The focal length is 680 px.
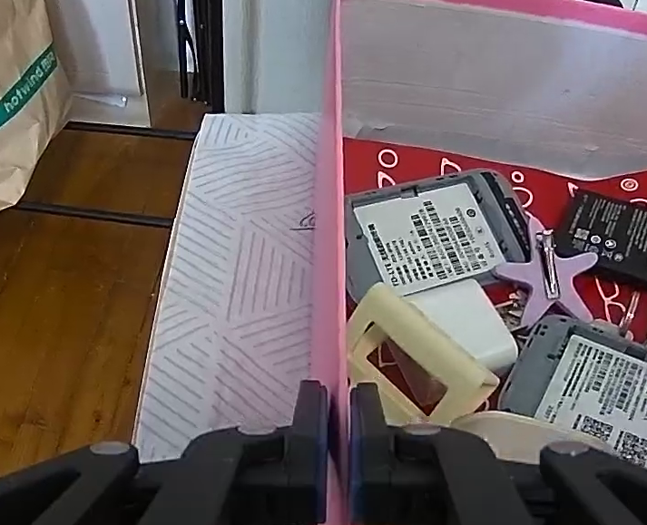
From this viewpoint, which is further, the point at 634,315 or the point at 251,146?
the point at 251,146

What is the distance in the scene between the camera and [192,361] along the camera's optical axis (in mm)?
266

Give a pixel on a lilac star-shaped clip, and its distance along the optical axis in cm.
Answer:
(550, 271), 28.8 cm

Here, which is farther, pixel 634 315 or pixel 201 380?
pixel 634 315

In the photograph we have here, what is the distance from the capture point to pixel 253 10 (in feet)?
3.35

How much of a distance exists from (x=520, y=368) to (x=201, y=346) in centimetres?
12.7

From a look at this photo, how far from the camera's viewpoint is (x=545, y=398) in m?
0.24

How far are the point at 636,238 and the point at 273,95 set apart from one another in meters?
0.93

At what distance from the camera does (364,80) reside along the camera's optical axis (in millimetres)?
320

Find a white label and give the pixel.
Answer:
(622,398)

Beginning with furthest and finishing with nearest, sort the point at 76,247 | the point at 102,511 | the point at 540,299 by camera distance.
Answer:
the point at 76,247, the point at 540,299, the point at 102,511

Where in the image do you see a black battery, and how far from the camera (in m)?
(627, 235), 0.307 m

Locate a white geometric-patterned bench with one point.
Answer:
(232, 271)

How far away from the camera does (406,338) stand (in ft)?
0.75

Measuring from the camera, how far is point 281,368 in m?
0.27

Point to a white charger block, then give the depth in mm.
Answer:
(473, 321), 266 mm

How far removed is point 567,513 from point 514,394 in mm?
169

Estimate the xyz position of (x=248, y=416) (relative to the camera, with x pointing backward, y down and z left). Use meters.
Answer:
(-0.250, 0.058, 0.028)

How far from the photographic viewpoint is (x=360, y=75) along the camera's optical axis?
0.32m

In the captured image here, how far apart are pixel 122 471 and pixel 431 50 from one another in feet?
0.87

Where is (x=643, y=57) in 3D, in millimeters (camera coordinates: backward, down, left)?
(-300, -101, -159)

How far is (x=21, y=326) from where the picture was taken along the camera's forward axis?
103.5 centimetres
